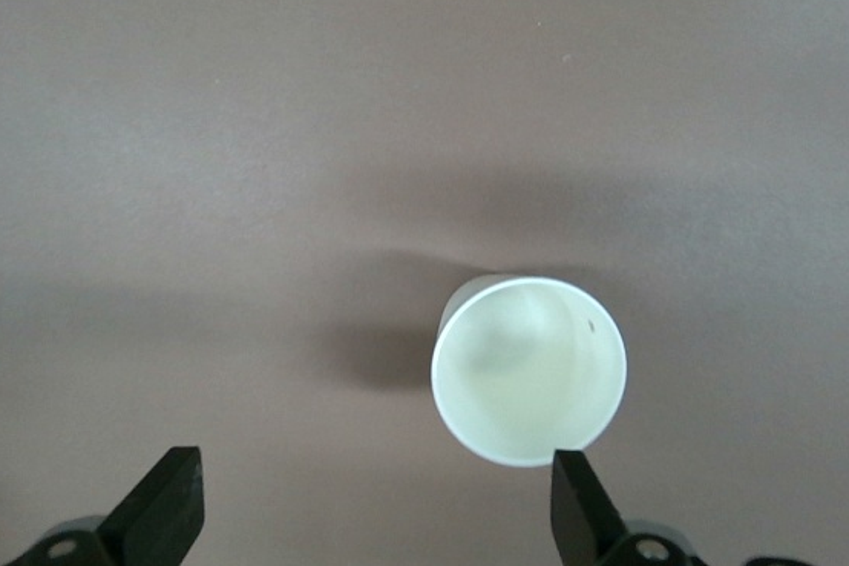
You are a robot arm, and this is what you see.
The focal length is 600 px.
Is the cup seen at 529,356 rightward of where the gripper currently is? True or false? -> true
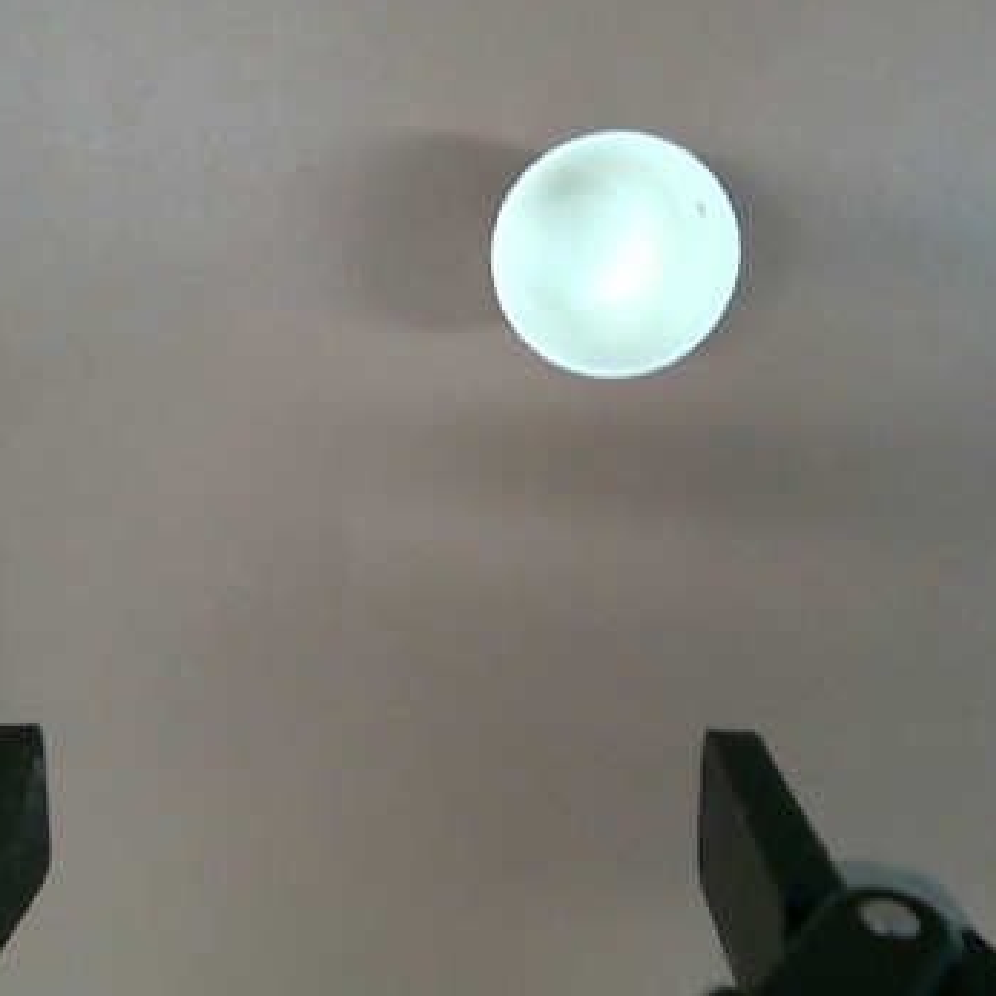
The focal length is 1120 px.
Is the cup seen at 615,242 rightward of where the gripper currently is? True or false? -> true
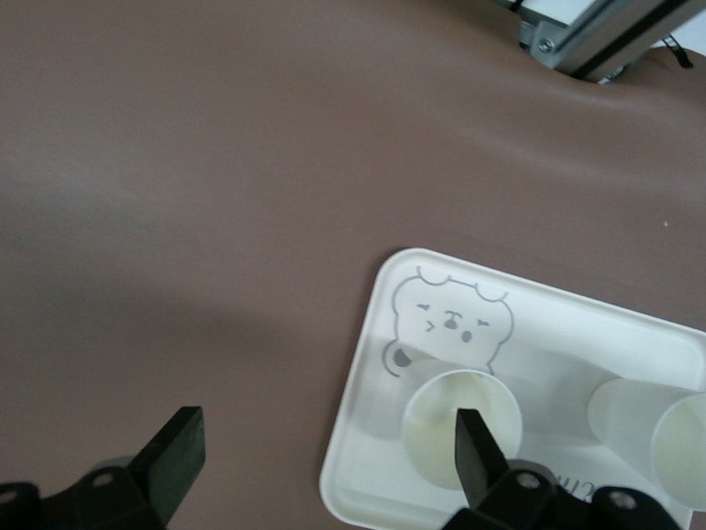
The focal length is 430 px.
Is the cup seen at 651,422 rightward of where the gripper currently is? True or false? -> true
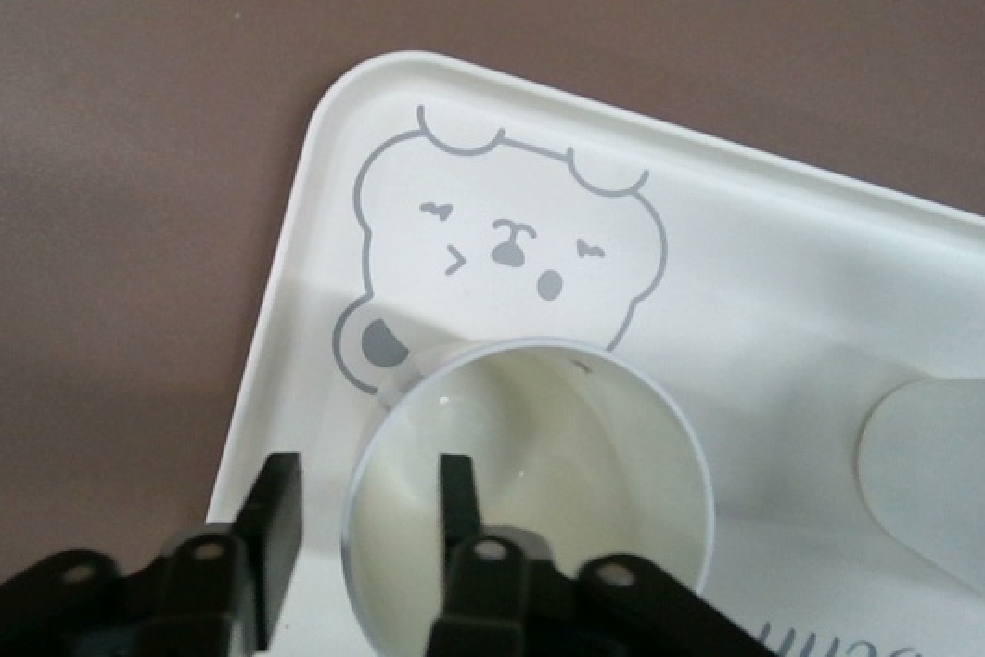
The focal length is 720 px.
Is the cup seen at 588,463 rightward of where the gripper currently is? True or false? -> true
